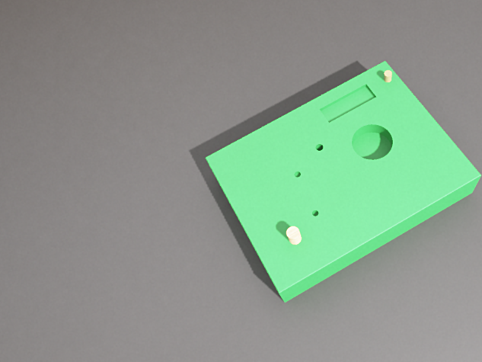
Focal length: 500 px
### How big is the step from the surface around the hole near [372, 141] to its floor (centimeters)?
1.1

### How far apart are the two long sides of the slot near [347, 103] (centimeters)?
1.4

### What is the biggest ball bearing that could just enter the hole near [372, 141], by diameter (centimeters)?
2.8

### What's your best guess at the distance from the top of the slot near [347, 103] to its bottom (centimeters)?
0.3

